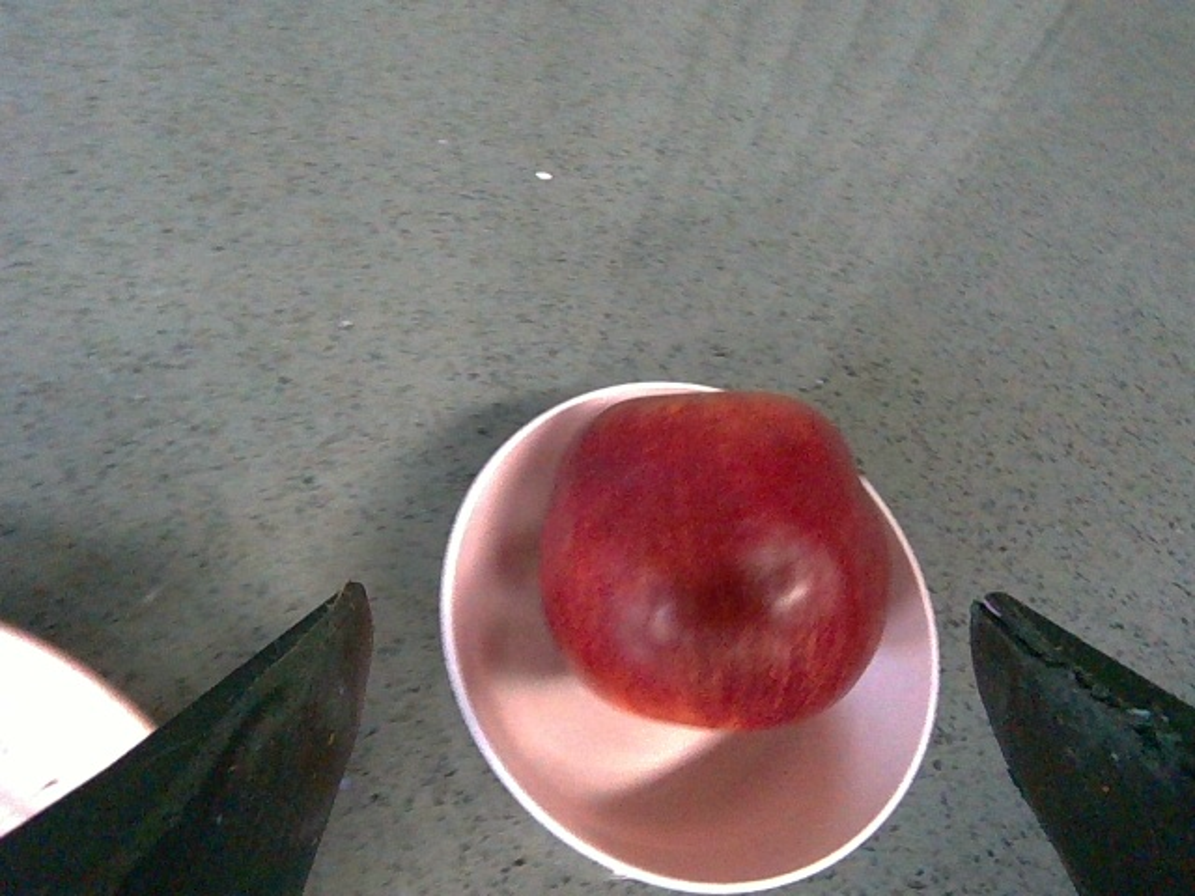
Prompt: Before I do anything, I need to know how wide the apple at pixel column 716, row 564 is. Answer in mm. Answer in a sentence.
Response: Edge to edge, the apple at pixel column 716, row 564 spans 74 millimeters.

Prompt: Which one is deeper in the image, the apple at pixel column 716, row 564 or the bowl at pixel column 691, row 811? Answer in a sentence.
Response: Checking the bowl at pixel column 691, row 811 against the apple at pixel column 716, row 564, the farther from the camera turns out to be the bowl.

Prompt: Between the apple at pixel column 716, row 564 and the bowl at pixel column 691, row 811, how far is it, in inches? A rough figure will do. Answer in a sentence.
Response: The distance separating the bowl at pixel column 691, row 811 and the apple at pixel column 716, row 564 is roughly 3 inches.

